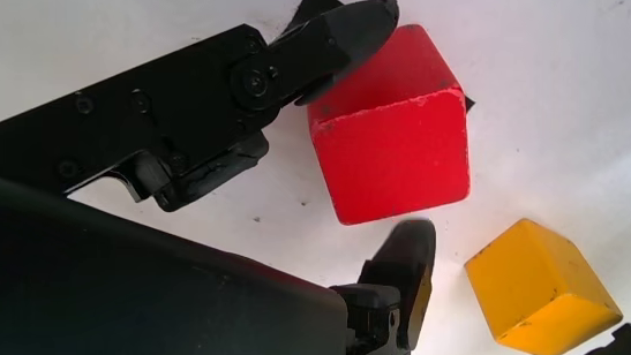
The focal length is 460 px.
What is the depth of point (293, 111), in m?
0.186
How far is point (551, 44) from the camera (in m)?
0.173
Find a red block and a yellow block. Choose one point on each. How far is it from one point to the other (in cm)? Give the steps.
Red block: at (388, 130), depth ≈ 13.4 cm
Yellow block: at (545, 303), depth ≈ 21.0 cm
Gap in the image plane ≈ 11.3 cm
Depth gap = 21.0 - 13.4 = 7.6 cm
Total distance = √(gap in the image plane² + depth gap²) = √(11.3² + 7.6²) = 13.6 cm
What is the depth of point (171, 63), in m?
0.082
